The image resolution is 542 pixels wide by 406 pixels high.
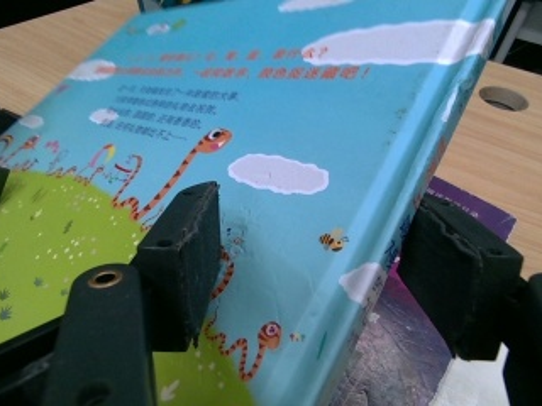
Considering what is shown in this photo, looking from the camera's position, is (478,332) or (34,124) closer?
(478,332)

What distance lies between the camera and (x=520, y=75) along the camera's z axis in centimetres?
41.9

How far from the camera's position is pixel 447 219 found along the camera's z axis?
79mm

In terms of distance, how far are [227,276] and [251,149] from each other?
0.149 ft

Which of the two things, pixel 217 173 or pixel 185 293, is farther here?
pixel 217 173

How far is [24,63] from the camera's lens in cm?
40.5

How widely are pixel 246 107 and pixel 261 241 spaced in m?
0.071

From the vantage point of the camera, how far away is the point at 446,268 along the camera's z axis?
76mm

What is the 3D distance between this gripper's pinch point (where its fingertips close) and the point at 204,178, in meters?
0.038

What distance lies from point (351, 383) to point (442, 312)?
7.6 centimetres

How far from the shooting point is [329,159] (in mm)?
95

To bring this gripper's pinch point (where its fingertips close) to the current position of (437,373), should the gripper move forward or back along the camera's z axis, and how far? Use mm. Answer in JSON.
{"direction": "forward", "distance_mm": 29}

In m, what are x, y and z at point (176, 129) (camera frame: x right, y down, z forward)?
(-0.041, -0.032, 0.163)

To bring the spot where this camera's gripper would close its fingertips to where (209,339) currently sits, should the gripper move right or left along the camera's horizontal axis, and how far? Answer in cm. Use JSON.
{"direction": "left", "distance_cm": 2.6}

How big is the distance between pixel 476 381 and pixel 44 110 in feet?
0.945

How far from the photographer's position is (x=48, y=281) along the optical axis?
128 millimetres

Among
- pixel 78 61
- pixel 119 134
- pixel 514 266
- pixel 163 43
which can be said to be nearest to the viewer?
pixel 514 266

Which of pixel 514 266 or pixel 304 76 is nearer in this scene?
pixel 514 266

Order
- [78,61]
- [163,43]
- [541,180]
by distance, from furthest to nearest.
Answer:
[78,61] > [541,180] > [163,43]

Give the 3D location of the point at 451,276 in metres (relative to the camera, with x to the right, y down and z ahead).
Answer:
(0.037, 0.015, 0.074)

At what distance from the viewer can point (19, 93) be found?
362mm

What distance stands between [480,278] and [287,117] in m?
0.076

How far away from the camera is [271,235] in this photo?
89 mm

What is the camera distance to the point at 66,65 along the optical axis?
1.321 feet

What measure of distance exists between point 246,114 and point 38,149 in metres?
0.145

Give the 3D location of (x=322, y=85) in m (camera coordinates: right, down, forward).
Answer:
(0.017, -0.040, 0.123)

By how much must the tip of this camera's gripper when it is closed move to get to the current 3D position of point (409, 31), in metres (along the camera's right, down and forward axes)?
(0.033, -0.063, 0.006)
